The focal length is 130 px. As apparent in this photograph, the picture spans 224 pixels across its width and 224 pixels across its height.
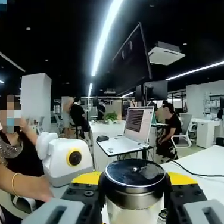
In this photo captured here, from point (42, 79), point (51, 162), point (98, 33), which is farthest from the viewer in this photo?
point (42, 79)

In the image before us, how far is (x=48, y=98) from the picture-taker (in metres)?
5.258

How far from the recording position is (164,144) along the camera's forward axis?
1.984 metres

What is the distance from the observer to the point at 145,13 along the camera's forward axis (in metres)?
1.736

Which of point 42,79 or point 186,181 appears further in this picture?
point 42,79

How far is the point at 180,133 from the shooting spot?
1915 mm

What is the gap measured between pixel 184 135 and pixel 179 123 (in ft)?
0.747

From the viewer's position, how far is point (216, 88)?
404.7 centimetres

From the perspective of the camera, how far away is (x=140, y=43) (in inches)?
23.28

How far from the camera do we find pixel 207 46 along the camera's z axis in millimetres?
2304

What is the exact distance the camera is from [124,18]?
6.302 feet

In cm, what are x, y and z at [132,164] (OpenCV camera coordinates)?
(1.7, 4.7, 10.5)

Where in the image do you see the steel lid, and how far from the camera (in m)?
(134,177), 0.084 m

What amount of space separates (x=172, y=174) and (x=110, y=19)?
89.24 inches

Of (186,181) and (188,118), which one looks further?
(188,118)

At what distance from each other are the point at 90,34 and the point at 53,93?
4.385 metres

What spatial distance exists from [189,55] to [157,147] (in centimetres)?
298.0

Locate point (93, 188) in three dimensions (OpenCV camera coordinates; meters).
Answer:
(-0.015, 0.051, 0.074)
